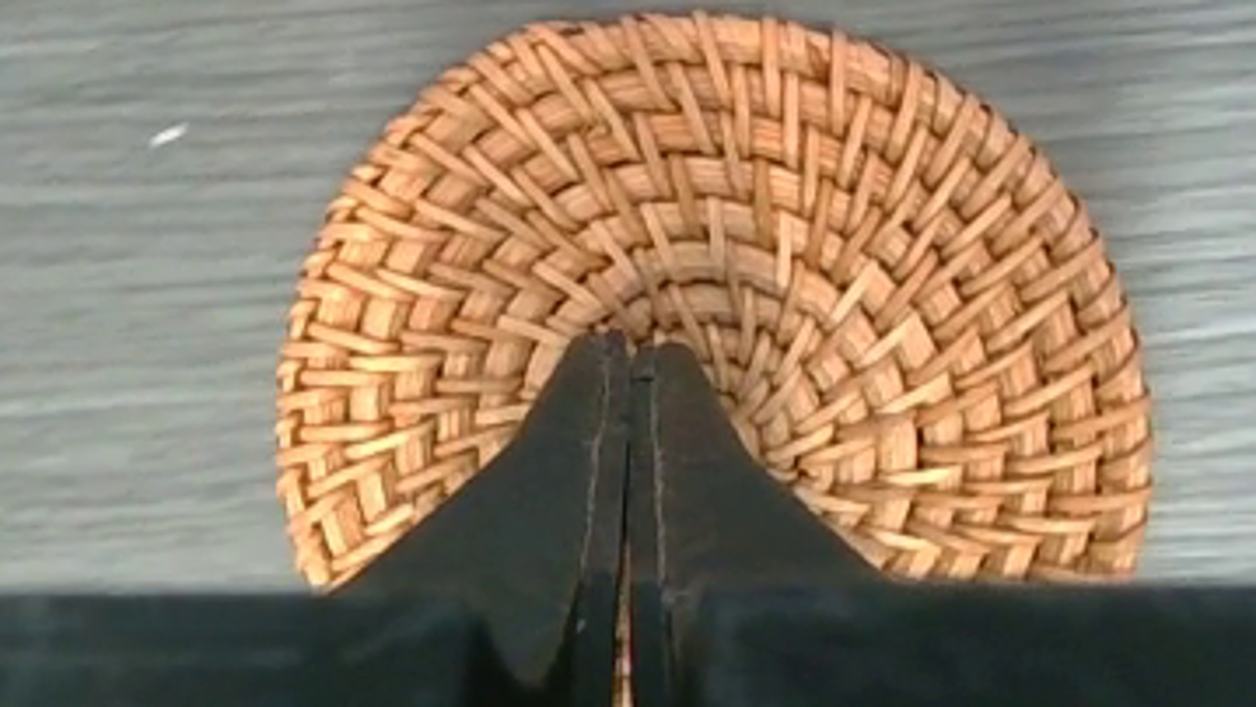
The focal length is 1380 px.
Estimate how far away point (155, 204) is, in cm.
16.3
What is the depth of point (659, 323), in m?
0.152
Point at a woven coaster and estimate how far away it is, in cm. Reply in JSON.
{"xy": [862, 225], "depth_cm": 15.0}
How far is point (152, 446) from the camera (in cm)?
16.5
